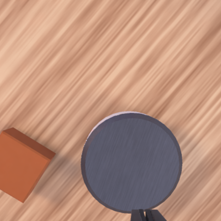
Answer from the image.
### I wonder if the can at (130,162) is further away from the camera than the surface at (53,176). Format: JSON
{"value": false}

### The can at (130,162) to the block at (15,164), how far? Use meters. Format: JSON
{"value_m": 0.096}

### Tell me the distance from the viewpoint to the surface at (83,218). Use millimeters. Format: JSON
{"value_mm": 234}

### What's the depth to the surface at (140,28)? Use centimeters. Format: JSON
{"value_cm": 22.6}

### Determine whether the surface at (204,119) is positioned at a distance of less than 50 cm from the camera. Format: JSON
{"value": true}

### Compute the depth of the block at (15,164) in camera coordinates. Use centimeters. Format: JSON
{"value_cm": 20.3}

